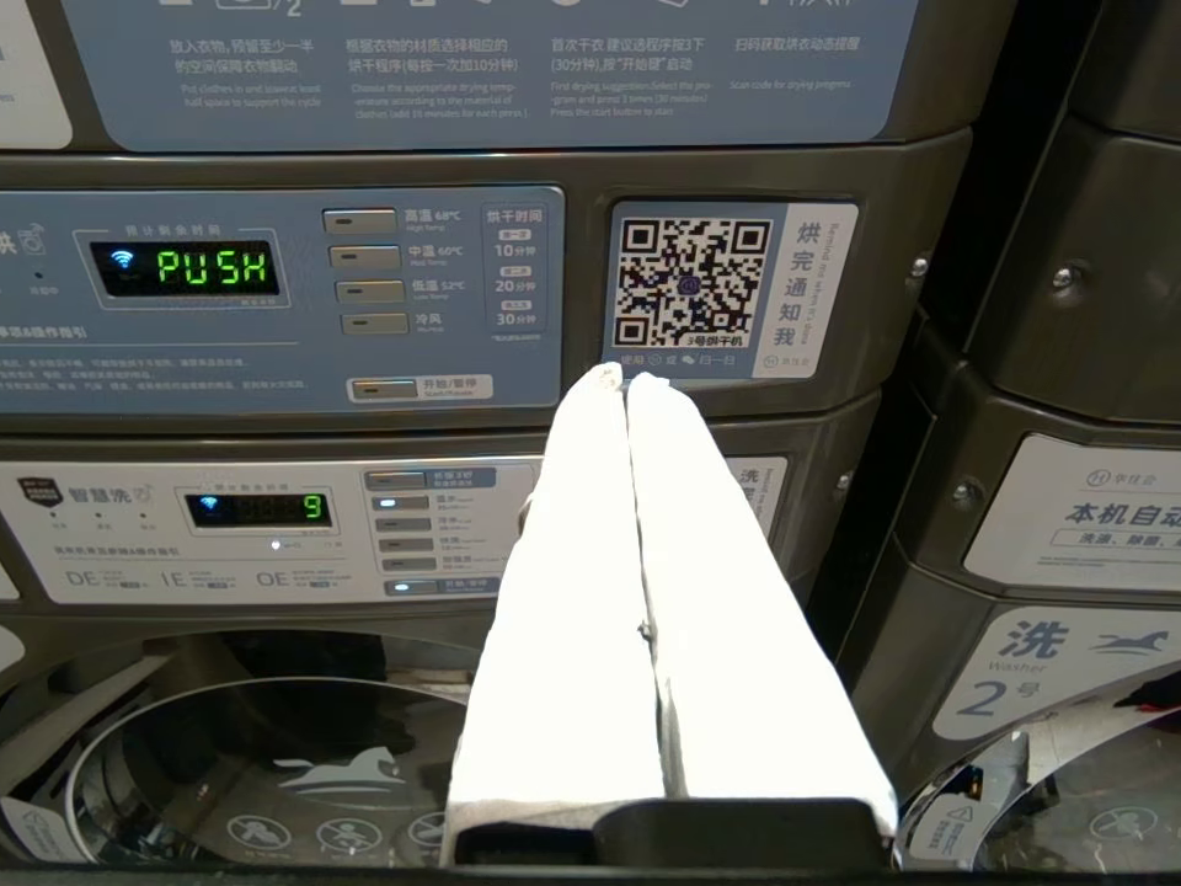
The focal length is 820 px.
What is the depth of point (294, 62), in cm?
27.0
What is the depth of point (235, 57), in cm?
26.9
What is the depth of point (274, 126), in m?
0.283
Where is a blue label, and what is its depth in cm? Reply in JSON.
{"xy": [224, 75], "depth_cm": 27.2}
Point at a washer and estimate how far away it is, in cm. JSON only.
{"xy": [1088, 656], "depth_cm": 51.2}
